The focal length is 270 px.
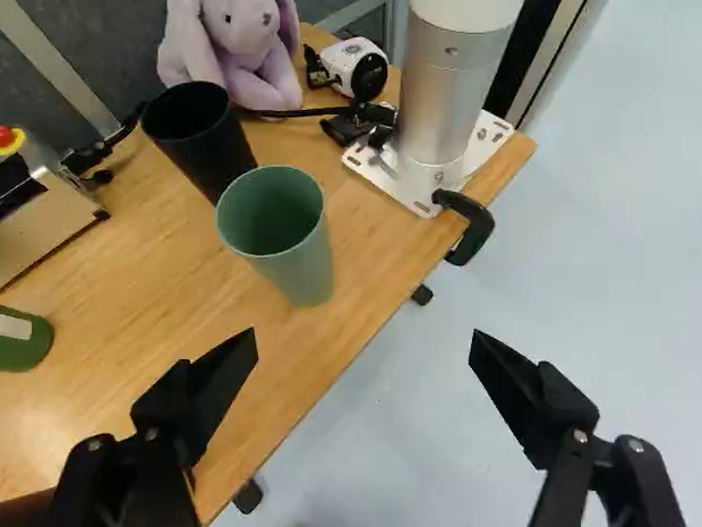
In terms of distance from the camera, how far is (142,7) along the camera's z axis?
48.6 cm

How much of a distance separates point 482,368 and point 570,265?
4.182 ft

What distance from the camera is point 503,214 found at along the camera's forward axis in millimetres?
1233

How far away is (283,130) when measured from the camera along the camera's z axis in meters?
0.51

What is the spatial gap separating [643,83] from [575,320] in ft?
5.82

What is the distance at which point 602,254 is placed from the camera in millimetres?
1121

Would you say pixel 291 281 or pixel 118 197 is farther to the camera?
pixel 118 197

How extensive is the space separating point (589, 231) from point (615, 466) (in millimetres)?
1476

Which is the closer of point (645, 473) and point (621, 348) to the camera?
point (645, 473)

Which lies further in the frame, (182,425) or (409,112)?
(409,112)

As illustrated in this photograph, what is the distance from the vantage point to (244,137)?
0.32 metres

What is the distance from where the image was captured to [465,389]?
919 millimetres

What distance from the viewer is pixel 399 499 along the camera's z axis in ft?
2.61

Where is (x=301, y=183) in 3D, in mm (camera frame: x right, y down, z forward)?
(-45, -73, 253)

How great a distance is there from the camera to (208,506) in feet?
0.90

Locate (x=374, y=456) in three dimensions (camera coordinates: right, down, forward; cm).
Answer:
(7.5, 62.4, 84.8)

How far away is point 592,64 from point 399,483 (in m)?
2.60
